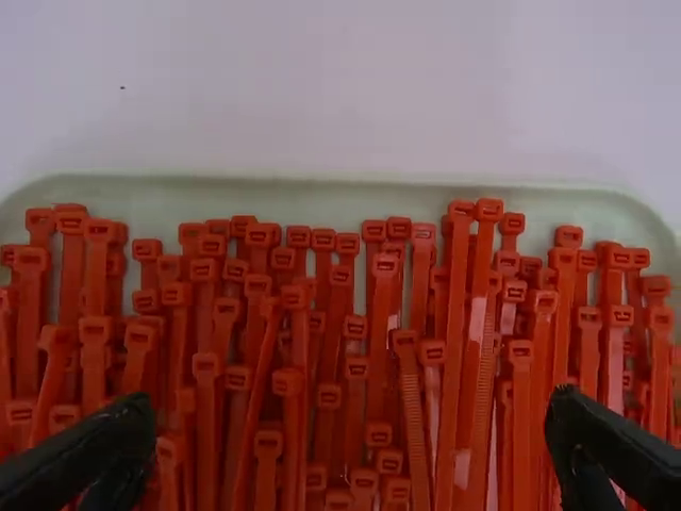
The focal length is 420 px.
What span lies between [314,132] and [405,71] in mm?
49

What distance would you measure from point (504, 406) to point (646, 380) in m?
0.06

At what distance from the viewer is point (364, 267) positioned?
0.16 meters

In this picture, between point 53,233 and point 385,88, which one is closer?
point 53,233

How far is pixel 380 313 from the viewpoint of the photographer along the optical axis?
0.15 metres

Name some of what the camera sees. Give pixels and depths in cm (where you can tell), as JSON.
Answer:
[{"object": "orange cable ties", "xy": [319, 319]}, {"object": "pale green tray", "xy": [319, 191], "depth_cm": 16.2}]

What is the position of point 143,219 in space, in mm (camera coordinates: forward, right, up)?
(156, -78, 15)

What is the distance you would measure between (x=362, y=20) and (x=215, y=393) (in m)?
0.16

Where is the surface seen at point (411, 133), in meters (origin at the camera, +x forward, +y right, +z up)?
(0.174, 0.026, 0.053)

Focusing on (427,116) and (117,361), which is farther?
(427,116)

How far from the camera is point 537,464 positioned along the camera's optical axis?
0.488 feet

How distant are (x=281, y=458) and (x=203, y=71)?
153mm

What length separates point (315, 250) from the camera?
0.16 m

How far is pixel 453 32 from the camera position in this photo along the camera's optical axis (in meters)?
0.18

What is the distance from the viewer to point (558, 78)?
18.3 cm

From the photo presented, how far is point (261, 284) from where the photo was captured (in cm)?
15.0

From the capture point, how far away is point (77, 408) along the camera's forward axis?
0.14 metres
